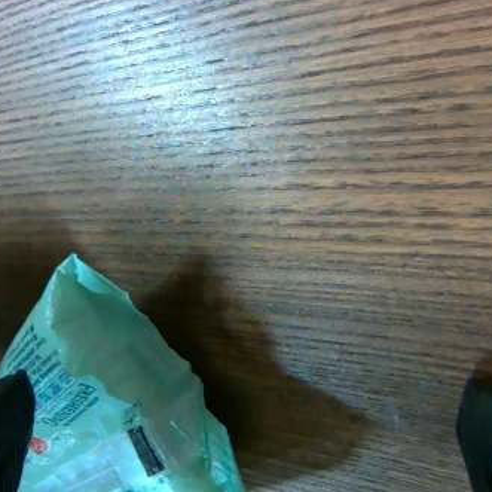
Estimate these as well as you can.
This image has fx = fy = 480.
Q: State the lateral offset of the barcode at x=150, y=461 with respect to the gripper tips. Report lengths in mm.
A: 20 mm to the left.
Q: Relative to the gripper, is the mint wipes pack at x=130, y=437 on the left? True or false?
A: True.
